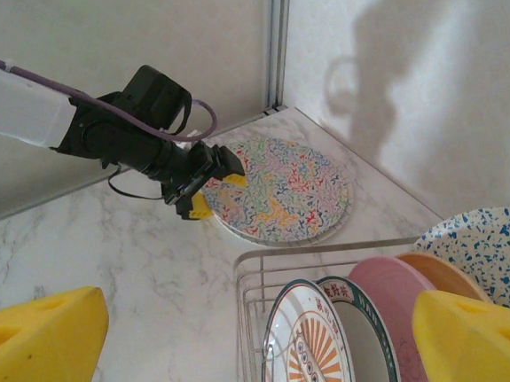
Operator: After a top-bottom mirror of this image, would the part of the orange plate located at (448, 279) sit in the right or left half?
A: right
B: left
Robot: A
Operator: If I push the orange plate located at (448, 279) from its right side, will it move toward the centre or away from the centre of the photo?
A: away from the centre
B: toward the centre
Robot: B
Operator: Within the frame, could more equal-width items be lined up side by side to the left of the pink plate located at (393, 284) than to its right?
A: yes
B: no
Robot: A
